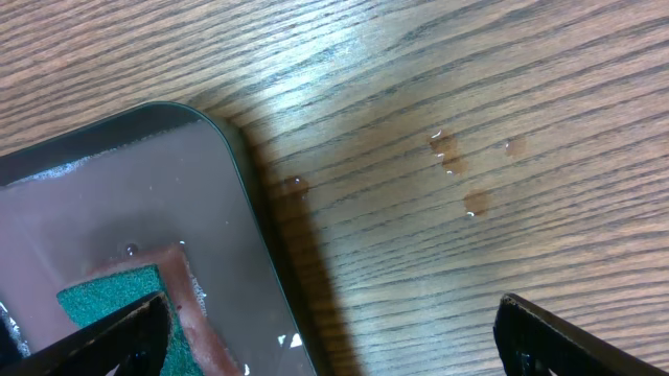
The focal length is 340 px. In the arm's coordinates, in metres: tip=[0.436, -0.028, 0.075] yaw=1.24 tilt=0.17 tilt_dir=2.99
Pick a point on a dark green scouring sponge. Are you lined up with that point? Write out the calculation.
Dark green scouring sponge: at (89, 301)
Spot straight below the gripper: (337, 215)
Error right in the image ≈ -0.124 m
Error up in the image ≈ -0.042 m
Image right, in the arm's axes = (cos(yaw), sin(yaw)) = (cos(1.24), sin(1.24)) = (0.325, 0.946)
Image up, in the arm's axes = (-sin(yaw), cos(yaw)) = (-0.946, 0.325)
Move = error right · image right + error up · image up = -0.124 · (0.325, 0.946) + (-0.042) · (-0.946, 0.325) = (-0.001, -0.131) m
New position = tip + move = (0.436, -0.028) + (-0.001, -0.131) = (0.435, -0.159) m
Distance to move = √((-0.001)² + (-0.131)²) = 0.131 m
Lined up (within 0.02 m)? 0.131 ≥ 0.02, so no
